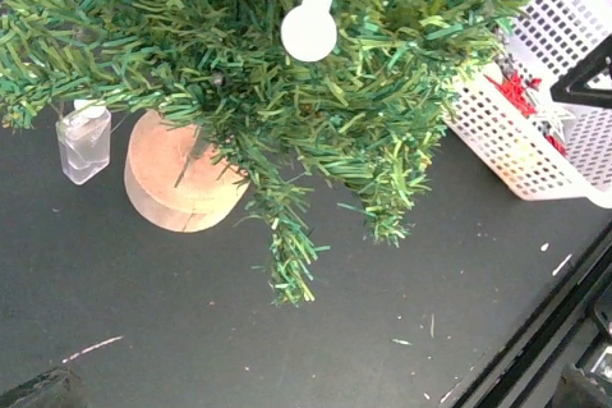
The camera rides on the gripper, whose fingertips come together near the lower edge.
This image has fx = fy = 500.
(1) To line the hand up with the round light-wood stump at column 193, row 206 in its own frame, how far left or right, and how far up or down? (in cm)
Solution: left: 9.9, down: 7.7
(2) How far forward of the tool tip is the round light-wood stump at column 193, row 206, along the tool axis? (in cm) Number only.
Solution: 26.6
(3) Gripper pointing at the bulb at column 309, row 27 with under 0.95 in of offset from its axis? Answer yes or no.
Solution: No
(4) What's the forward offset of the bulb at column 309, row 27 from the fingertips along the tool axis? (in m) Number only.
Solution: 0.079
